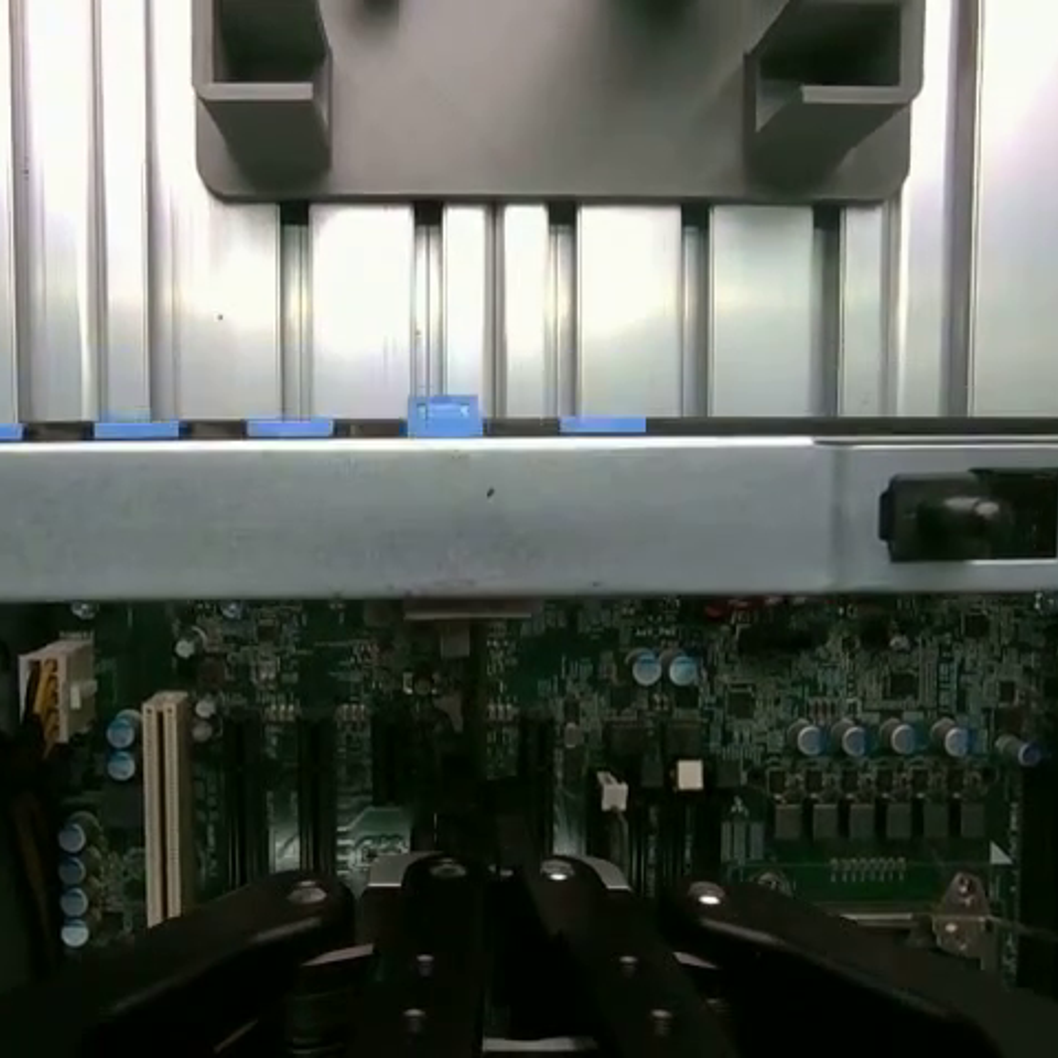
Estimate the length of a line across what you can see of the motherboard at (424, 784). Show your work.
True size: about 27.3 cm
Endpoints: (58, 784), (1021, 784)
Size in pixels = 1021 - 58 = 963 px
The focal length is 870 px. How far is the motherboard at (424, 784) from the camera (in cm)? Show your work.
Depth = focal length * true size / size in pixels = 870 * 27.3 / 963 = 24.7 cm
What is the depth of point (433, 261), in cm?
25.8
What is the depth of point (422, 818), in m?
0.243
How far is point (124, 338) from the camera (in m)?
0.256
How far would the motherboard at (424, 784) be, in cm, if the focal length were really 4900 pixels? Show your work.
Depth = focal length * true size / size in pixels = 4900 * 27.3 / 963 = 138.9 cm
